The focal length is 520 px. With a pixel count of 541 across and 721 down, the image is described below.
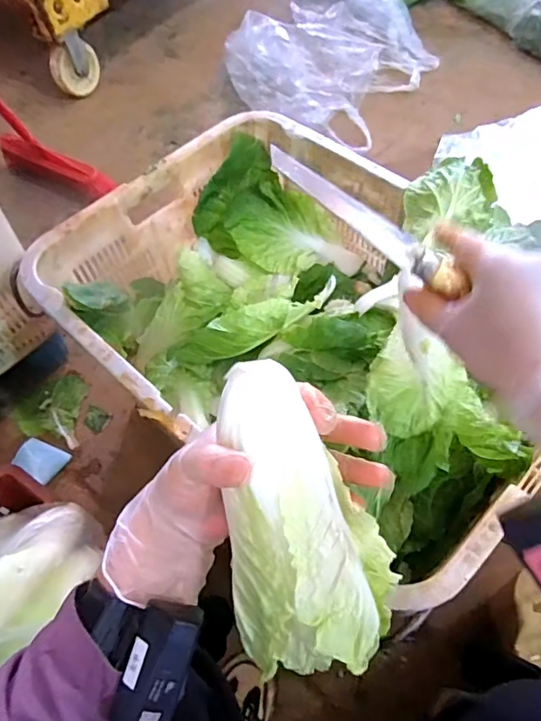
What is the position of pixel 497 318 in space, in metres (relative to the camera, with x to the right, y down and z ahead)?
(0.123, -0.022, 0.275)

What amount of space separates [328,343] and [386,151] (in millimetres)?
935

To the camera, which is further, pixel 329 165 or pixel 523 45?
pixel 523 45

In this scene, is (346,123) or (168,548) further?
(346,123)

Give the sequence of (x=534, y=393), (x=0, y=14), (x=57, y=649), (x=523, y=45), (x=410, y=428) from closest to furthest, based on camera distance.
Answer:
(x=534, y=393) → (x=57, y=649) → (x=410, y=428) → (x=523, y=45) → (x=0, y=14)

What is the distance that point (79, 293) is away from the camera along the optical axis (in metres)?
0.652

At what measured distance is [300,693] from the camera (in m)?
0.694

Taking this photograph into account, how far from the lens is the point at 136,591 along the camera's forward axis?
30.1 centimetres

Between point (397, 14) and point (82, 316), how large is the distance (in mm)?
1515

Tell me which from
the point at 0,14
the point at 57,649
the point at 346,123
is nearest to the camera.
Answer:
the point at 57,649

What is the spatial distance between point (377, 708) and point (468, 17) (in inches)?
76.51

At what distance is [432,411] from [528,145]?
0.798m

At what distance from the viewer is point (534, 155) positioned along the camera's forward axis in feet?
3.389

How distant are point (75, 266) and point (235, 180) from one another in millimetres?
298

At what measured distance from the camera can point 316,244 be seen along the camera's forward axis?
88.2 centimetres

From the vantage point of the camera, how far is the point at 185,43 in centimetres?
182.9

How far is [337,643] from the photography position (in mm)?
277

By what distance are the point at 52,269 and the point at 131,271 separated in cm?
13.4

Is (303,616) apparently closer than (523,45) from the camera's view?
Yes

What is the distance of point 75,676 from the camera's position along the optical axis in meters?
0.285

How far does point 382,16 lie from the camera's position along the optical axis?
1.620 meters

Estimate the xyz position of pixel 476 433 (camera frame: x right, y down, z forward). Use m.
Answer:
(0.221, 0.079, 0.536)

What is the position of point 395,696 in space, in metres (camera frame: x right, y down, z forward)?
(0.171, 0.461, 0.663)
